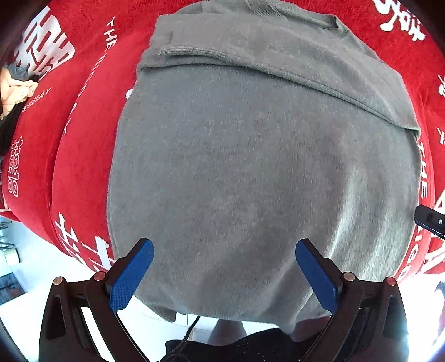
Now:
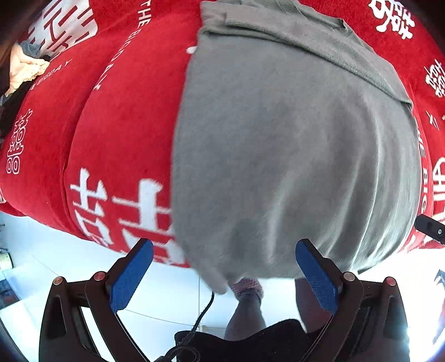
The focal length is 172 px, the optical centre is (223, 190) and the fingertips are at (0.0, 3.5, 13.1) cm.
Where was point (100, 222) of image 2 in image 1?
[78, 255]
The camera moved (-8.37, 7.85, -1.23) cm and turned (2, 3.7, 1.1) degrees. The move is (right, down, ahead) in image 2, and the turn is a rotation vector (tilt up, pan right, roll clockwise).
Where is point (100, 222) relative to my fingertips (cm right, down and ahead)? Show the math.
Same point in image 1: (78, 255)
Lens distortion: too large to triangulate
Estimated depth ≈ 18.7 cm
Right of the camera ≈ -16.7 cm
Down from the camera ≈ 4.4 cm
Offset = (right, down, depth) - fingertips = (-16.7, 4.4, 18.7) - (0.0, 3.5, 13.1) = (-16.7, 0.9, 5.6) cm
Is that point where the fingertips would close? no
